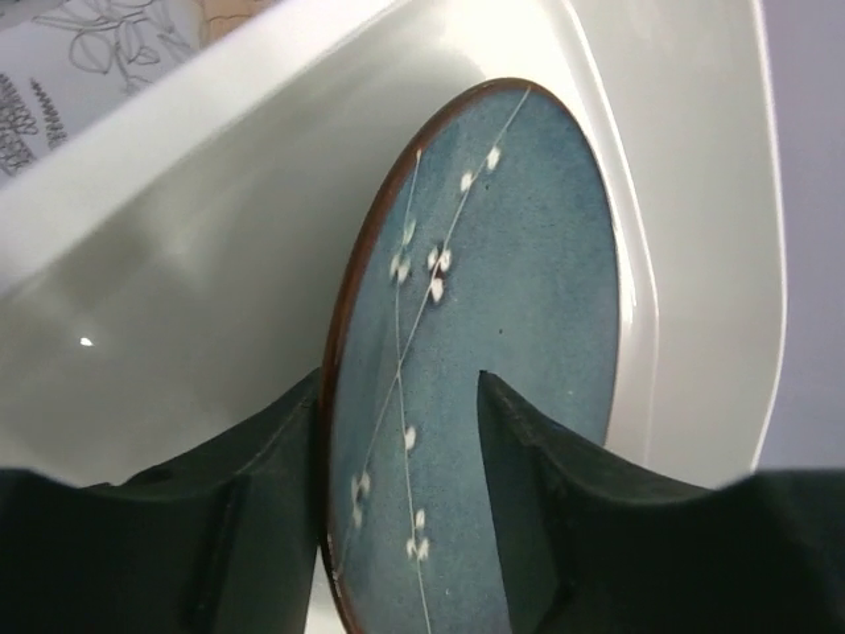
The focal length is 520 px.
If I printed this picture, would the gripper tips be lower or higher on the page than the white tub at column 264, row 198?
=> lower
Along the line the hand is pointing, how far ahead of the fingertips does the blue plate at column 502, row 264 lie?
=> around 1.8 in
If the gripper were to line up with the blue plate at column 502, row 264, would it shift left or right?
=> right
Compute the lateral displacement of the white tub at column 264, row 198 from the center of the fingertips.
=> left 1.7 in
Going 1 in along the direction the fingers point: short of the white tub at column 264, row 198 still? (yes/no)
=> yes
